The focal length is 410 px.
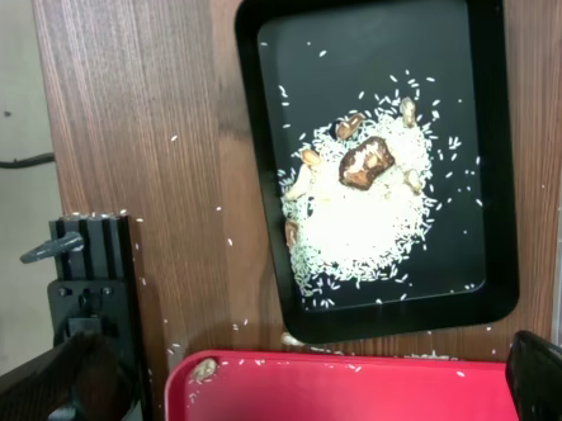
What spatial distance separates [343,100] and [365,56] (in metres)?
0.038

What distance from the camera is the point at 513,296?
0.317 m

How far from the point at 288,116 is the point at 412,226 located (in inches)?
5.43

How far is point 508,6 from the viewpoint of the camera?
30.1 centimetres

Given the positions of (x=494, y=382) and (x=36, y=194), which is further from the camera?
(x=36, y=194)

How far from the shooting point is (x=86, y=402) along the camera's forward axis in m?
0.088

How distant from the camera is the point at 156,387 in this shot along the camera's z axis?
14.97 inches

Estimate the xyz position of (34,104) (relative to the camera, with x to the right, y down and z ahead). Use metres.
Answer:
(-0.679, -0.294, 1.181)

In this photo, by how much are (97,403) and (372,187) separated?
0.909ft

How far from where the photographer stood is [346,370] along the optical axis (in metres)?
0.371

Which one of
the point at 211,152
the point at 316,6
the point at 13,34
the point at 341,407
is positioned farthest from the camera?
the point at 13,34

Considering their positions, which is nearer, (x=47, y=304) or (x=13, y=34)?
(x=13, y=34)

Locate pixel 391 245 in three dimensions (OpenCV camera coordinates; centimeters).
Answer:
(9.4, 3.0, 34.4)

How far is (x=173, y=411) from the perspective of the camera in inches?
15.04

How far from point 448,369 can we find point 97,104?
38.0 cm

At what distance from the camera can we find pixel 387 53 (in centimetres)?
31.6

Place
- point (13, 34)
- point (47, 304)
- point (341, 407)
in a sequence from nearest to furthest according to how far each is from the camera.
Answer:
point (341, 407) → point (13, 34) → point (47, 304)

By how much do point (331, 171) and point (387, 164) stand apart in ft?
0.151

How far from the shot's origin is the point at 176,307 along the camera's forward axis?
1.236 feet

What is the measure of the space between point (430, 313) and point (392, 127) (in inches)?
6.32

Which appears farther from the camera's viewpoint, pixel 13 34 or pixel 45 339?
pixel 45 339

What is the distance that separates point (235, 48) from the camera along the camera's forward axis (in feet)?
1.074

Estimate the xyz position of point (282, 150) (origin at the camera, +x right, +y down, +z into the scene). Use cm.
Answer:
(0.2, -4.9, 33.8)
